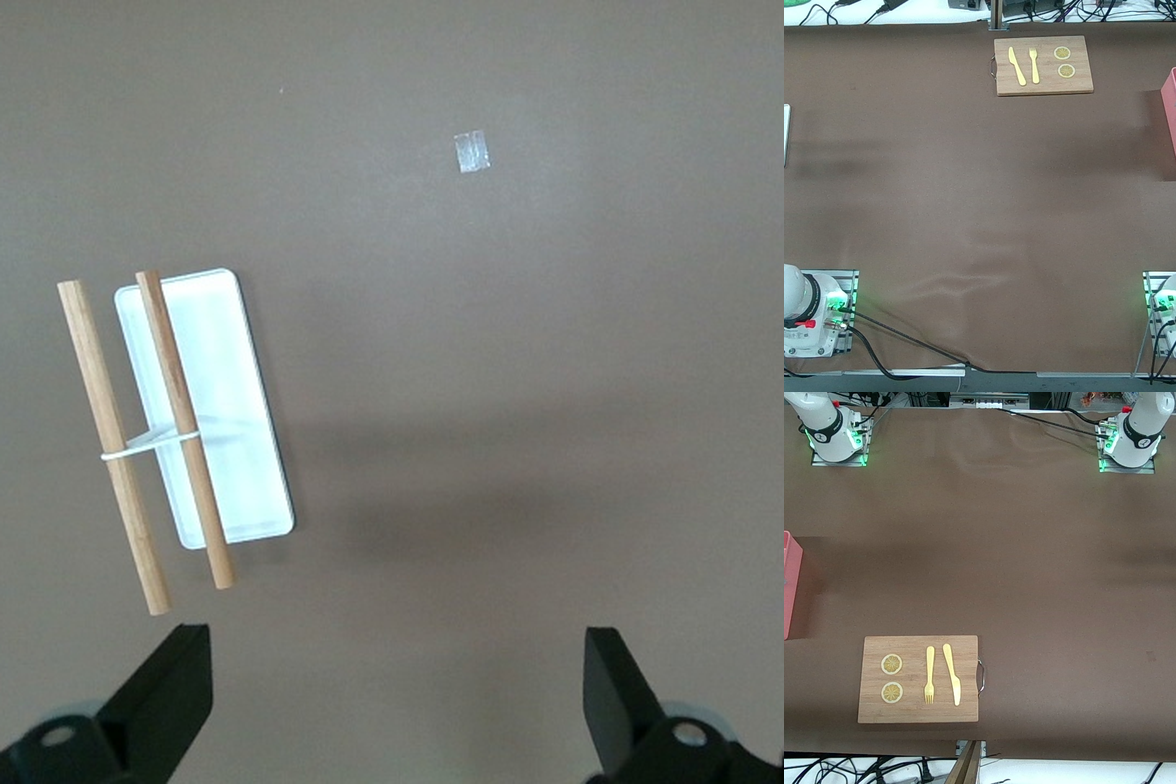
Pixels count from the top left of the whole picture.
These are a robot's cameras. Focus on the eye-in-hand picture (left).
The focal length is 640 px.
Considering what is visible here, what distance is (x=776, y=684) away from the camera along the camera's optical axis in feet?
1.864

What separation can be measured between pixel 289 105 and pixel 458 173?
0.481ft

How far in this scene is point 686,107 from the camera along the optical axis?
48.9cm

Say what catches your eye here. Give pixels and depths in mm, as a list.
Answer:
- tray (232, 424): 568 mm

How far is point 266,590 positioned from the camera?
0.599m

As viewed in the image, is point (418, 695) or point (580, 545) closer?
point (580, 545)

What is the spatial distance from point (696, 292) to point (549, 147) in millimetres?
171

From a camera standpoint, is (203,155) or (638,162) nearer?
(638,162)

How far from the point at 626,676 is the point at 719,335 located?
47.2cm

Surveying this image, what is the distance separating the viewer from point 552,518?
56.0 centimetres

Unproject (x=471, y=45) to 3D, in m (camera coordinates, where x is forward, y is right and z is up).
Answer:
(0.498, 0.063, 0.275)

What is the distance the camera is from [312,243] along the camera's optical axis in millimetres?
537

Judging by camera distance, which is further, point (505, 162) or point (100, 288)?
point (100, 288)

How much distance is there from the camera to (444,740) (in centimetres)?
61.1

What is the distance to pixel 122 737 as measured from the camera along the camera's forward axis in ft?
0.379

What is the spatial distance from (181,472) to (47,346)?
160 millimetres

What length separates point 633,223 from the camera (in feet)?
1.668

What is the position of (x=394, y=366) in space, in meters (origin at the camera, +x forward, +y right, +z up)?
(0.549, 0.003, 0.022)
